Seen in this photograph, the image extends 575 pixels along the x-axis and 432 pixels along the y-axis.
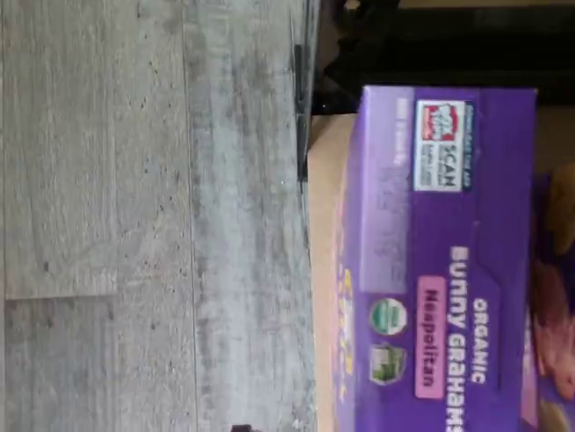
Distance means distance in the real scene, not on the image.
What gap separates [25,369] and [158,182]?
0.561 ft

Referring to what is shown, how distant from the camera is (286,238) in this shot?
0.42 m

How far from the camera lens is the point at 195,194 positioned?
1.385ft

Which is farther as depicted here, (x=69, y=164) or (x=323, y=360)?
(x=69, y=164)

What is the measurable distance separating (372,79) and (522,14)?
8.5 centimetres

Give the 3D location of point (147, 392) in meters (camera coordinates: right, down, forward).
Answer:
(-0.110, 0.125, 0.408)

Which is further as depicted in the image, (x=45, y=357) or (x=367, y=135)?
(x=45, y=357)

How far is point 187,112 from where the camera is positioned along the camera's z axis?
0.43m

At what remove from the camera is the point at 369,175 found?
14.5cm

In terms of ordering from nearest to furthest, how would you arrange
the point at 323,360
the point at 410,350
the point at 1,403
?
the point at 410,350, the point at 323,360, the point at 1,403

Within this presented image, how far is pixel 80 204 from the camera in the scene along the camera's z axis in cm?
42.0

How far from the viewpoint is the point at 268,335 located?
413mm

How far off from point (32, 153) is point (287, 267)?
21.7 cm

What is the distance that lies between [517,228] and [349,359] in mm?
63

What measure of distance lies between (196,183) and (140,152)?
50mm

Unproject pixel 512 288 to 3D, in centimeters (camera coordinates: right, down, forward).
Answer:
(5.6, 1.6, 14.1)

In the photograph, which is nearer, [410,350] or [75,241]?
[410,350]

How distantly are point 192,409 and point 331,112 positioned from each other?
240mm

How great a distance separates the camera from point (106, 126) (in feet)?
1.40

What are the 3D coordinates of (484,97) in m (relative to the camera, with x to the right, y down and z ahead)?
(0.050, -0.034, 0.145)

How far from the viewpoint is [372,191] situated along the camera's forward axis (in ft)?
0.47

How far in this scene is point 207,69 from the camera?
43.2 cm

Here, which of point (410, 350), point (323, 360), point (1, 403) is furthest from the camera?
point (1, 403)
